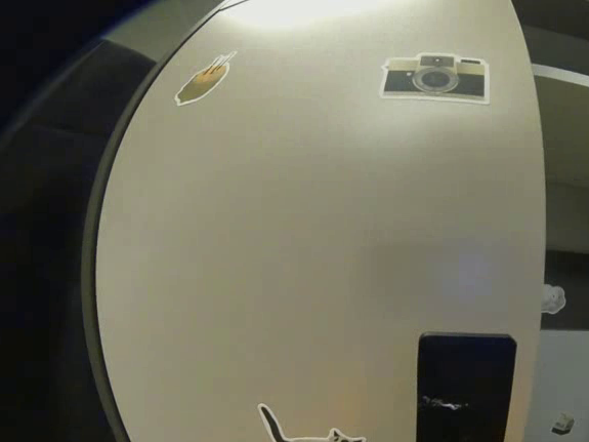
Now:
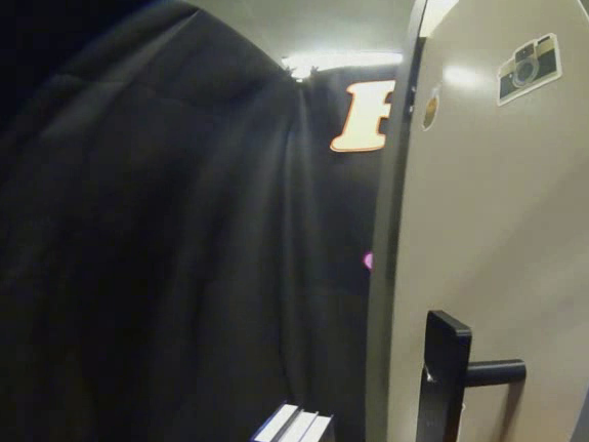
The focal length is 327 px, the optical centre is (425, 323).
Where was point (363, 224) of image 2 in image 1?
hidden
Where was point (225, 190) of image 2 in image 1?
hidden
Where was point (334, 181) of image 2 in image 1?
hidden
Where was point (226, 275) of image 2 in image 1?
hidden
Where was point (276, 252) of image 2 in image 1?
hidden
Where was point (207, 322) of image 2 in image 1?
hidden
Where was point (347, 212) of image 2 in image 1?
hidden
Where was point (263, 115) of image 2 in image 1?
hidden
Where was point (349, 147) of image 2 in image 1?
hidden
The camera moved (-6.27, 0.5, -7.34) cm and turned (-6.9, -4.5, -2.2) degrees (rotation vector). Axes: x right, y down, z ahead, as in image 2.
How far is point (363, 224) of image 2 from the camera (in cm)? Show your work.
In image 1: hidden, so can't triangulate
Estimated depth ≈ 74.5 cm
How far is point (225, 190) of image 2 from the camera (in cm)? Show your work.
In image 1: hidden, so can't triangulate
Estimated depth ≈ 68.1 cm
